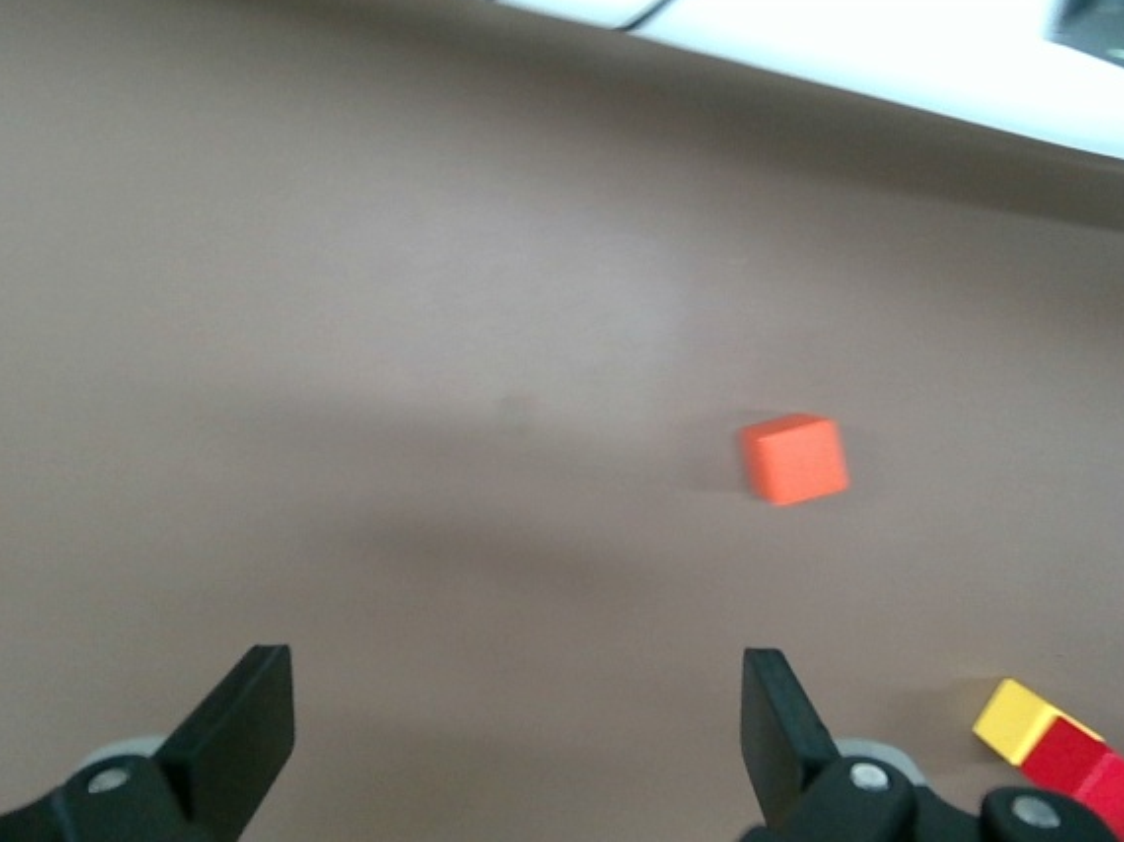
Operator: Swiping on a touchscreen showing this image from the small yellow matte cube at column 1016, row 718 straight over to the orange cube at column 795, row 462, would the swipe go left or right?
Robot: Left
Operator: The small yellow matte cube at column 1016, row 718 lands on which side, left or right, if the image is flipped top-to-bottom?
Robot: Right
Operator: Does a band rising from the image's bottom edge touch the small yellow matte cube at column 1016, row 718 before it touches the orange cube at column 795, row 462?
Robot: Yes
Operator: Using top-left origin pixel coordinates, which of the small yellow matte cube at column 1016, row 718 or the orange cube at column 795, row 462 has the minimum vertical coordinate?
Robot: The orange cube
